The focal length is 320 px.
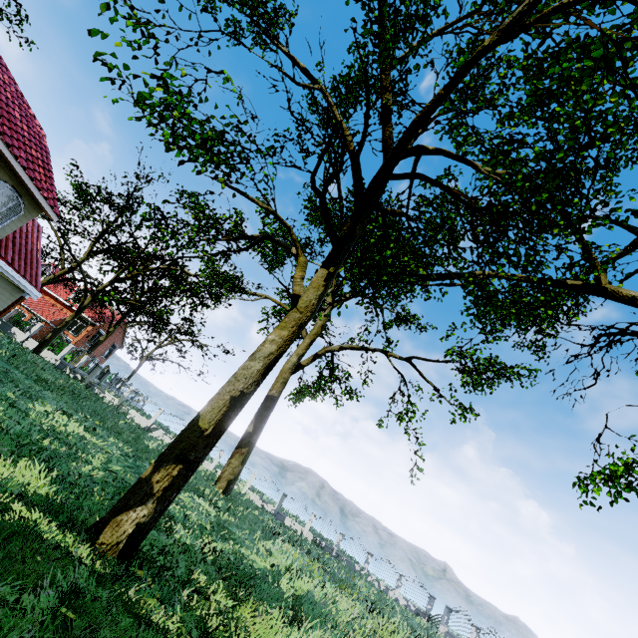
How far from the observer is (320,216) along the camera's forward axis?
1603 cm

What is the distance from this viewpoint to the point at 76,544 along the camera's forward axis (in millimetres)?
4566

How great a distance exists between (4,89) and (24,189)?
3.67 m

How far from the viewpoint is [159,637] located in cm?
378

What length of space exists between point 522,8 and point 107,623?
11.4 m

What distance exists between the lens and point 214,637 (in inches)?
183

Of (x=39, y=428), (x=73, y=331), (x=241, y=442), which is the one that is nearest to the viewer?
(x=39, y=428)

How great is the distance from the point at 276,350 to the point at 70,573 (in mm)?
4851

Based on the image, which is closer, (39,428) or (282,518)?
(39,428)

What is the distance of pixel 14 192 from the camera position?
13180 millimetres

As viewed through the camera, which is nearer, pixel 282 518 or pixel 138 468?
pixel 138 468

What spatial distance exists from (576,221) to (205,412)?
10.4 meters

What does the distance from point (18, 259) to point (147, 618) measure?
64.6ft

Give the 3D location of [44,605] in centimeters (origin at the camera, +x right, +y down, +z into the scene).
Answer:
(-283, 295, 328)

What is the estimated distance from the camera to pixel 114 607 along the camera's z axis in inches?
150

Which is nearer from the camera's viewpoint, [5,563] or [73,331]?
[5,563]

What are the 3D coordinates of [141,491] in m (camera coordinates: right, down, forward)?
(-3.08, 2.99, 5.52)

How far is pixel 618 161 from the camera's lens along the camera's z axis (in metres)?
13.6

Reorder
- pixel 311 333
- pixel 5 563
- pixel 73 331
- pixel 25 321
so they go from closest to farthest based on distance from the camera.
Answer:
pixel 5 563 → pixel 311 333 → pixel 25 321 → pixel 73 331

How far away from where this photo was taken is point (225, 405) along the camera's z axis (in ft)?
21.8

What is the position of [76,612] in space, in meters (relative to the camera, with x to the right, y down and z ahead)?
(-2.71, 3.28, 3.56)

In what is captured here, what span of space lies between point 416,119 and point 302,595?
13348mm

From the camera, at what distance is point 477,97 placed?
11.9 meters
